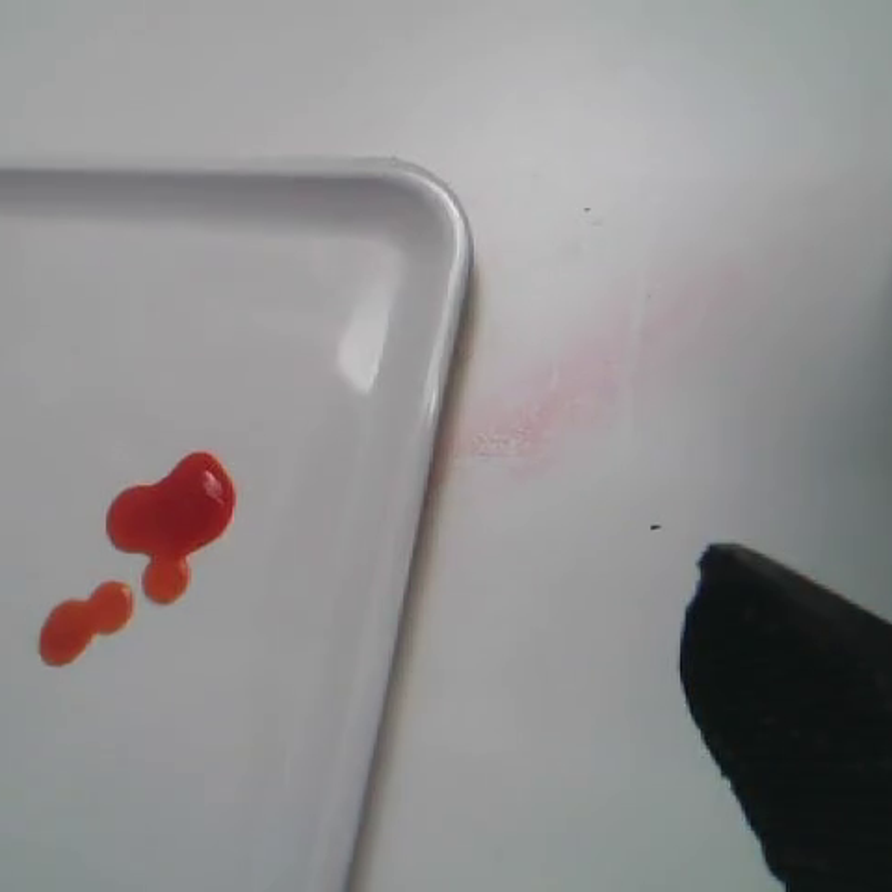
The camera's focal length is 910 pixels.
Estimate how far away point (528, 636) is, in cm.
19.3
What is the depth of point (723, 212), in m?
0.218
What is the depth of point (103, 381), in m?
0.252
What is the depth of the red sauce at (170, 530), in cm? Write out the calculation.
Real span: about 2.9 cm
Edge pixels: (137, 553), (233, 489)
Apparent span = sqrt((233 - 137)^2 + (553 - 489)^2) = 115 px
Distance = focal length * real span / apparent span = 910 * 2.9 / 115 = 22.9 cm
